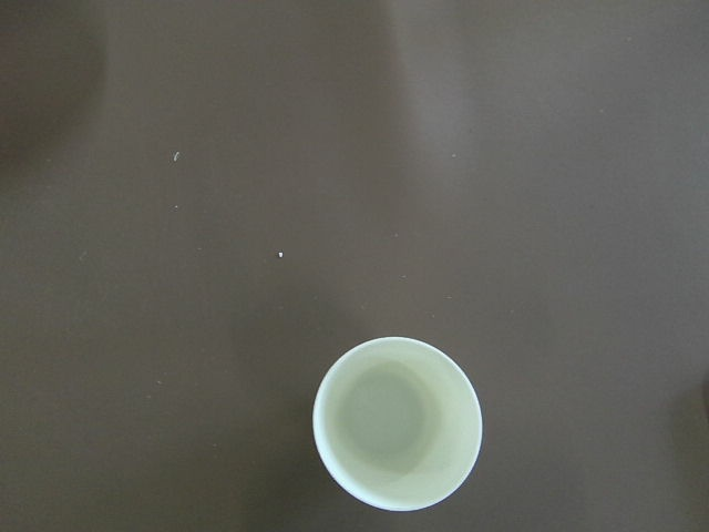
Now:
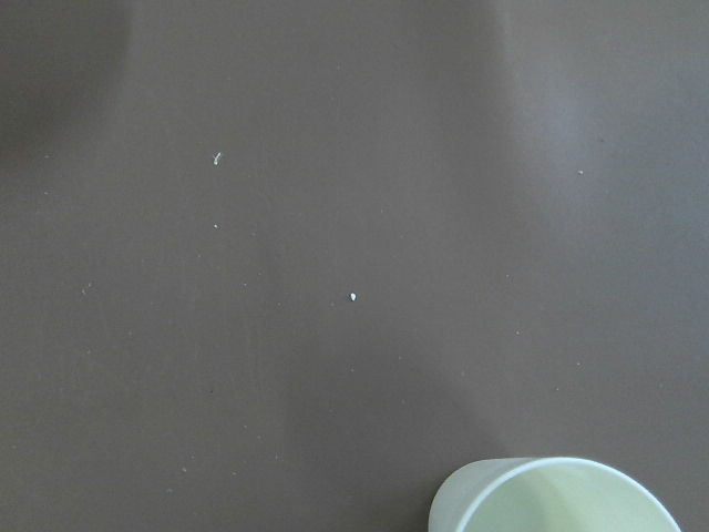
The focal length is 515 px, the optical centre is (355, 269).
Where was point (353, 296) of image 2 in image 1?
[281, 254]
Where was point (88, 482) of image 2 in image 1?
[89, 393]
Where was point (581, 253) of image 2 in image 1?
[452, 216]
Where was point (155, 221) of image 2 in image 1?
[132, 204]
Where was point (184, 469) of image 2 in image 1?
[158, 381]
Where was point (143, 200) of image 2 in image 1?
[122, 189]
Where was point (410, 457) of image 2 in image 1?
[323, 367]
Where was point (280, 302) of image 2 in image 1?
[226, 260]
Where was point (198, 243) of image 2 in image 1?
[164, 219]
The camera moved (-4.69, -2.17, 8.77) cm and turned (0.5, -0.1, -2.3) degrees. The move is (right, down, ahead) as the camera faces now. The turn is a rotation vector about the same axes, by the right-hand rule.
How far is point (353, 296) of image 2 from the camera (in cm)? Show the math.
Same point in image 1: (281, 254)
Lens distortion: small
Corrected for the turn = (281, 254) rotated by (-0.5, 0.1, 2.3) degrees = (283, 256)
Shift in x = 283 - 353 = -70 px
Pixels from centre = 283 - 355 = -72 px
Depth = (focal length * move right - pixels from centre * move ahead) / shift = (515 * (-4.69) - (-72) * 8.77) / (-70) = (-2415.35 - (-631.44)) / (-70) = -1783.91 / (-70) = 25.5 cm
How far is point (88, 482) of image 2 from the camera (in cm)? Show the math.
Same point in image 1: (89, 393)
Lens distortion: small
Corrected for the turn = (89, 393) rotated by (-0.5, 0.1, 2.3) degrees = (85, 387)
Shift in y = 387 - 482 = -95 px
Pixels from centre = 387 - 269 = 118 px
Depth = (focal length * move down - pixels from centre * move ahead) / shift = (515 * (-2.17) - 118 * 8.77) / (-95) = (-1117.55 - 1034.86) / (-95) = -2152.41 / (-95) = 22.7 cm
